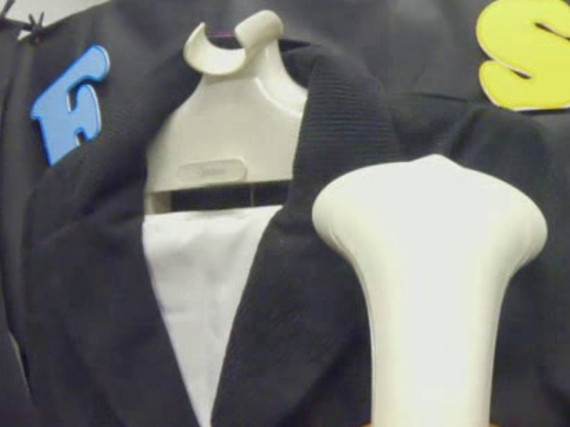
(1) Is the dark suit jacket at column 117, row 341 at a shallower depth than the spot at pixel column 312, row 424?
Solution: no
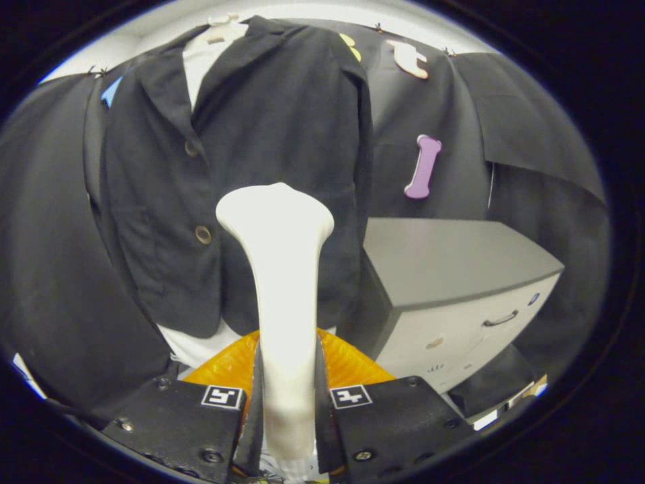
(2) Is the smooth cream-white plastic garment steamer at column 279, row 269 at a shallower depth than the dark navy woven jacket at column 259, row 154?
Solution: yes
